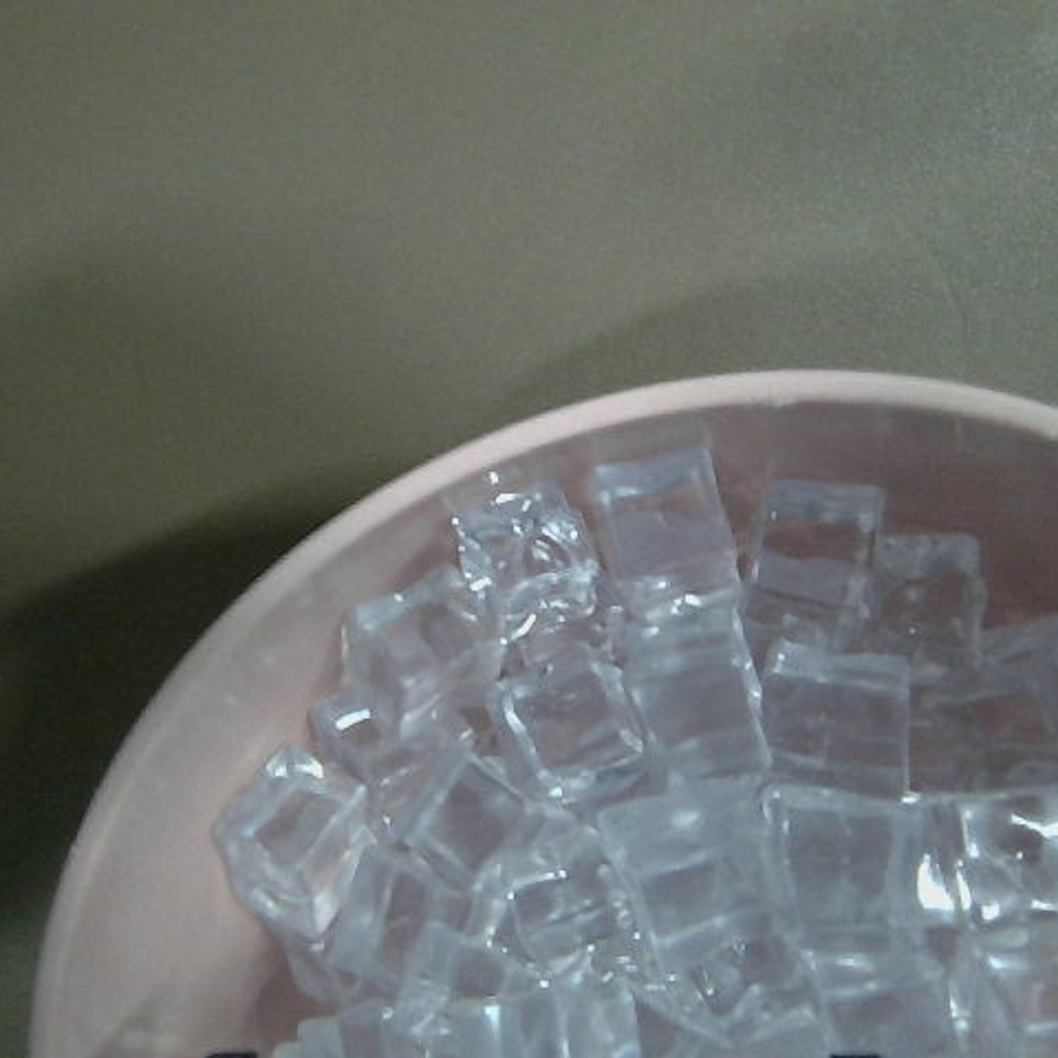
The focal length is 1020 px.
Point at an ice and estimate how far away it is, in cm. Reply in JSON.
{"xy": [832, 706], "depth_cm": 17.7}
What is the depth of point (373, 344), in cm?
21.9
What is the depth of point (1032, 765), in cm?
17.5
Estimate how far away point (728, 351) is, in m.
0.218
